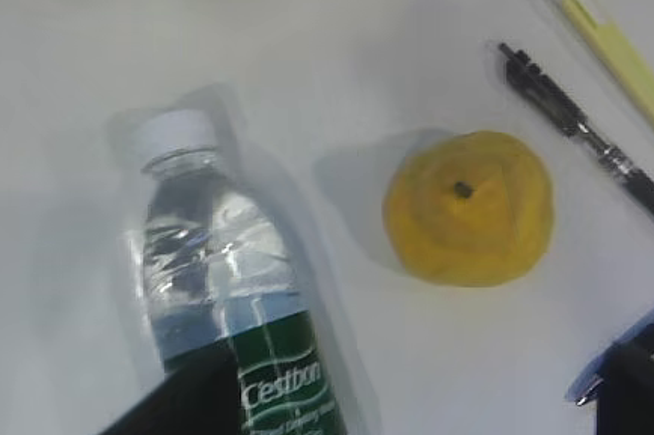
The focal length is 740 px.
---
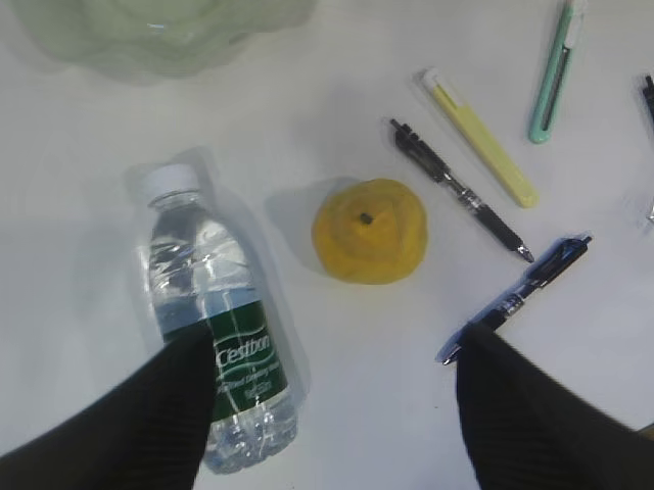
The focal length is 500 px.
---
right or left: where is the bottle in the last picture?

Left

